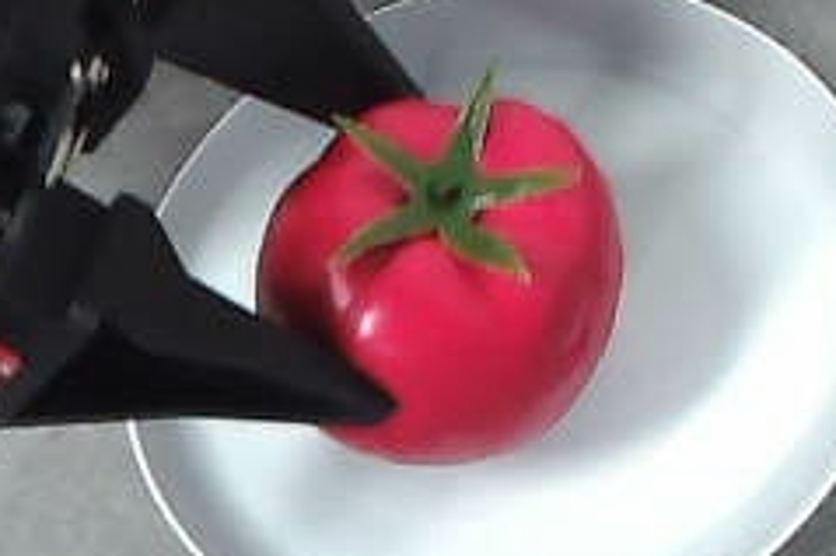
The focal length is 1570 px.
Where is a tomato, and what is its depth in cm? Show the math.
Location: (452, 291)
Edges: (364, 115), (538, 435)
Apparent size = √((538 - 364)² + (435 - 115)²) = 364 px
Real size ≈ 7.9 cm
Distance = focal length × real size / apparent size = 1570 × 7.9 / 364 = 34.1 cm
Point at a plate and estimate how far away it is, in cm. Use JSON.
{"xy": [732, 452], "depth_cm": 35.7}
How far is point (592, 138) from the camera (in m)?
0.402
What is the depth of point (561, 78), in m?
0.411
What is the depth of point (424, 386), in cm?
32.5
